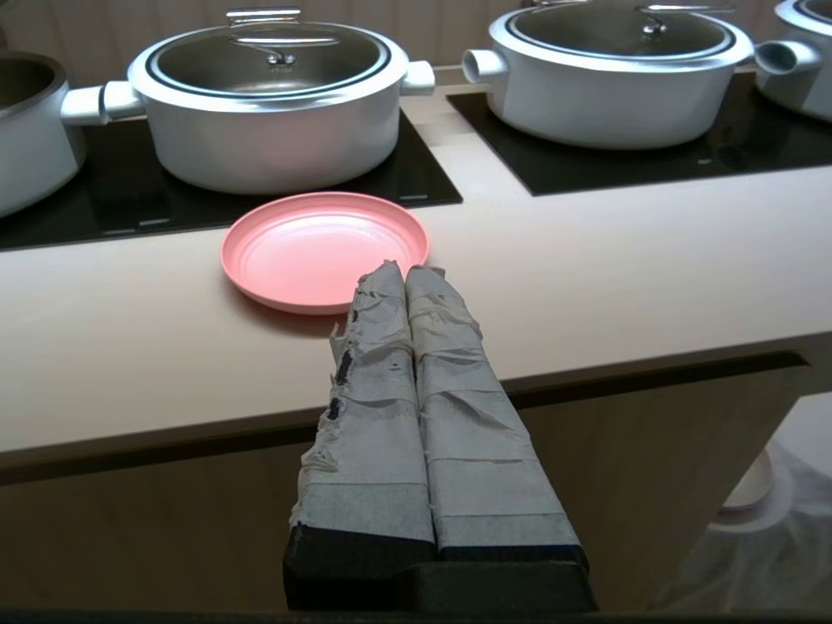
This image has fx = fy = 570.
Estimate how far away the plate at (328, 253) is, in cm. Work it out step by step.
Real size: about 19.4 cm
Endpoints: (219, 253), (429, 253)
Size in the image = 429 - 219 = 210 px
Distance = focal length * real size / size in the image = 570 * 19.4 / 210 = 52.7 cm
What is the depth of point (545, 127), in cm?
73.9
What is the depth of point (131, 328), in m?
0.483
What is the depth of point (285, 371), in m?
0.441
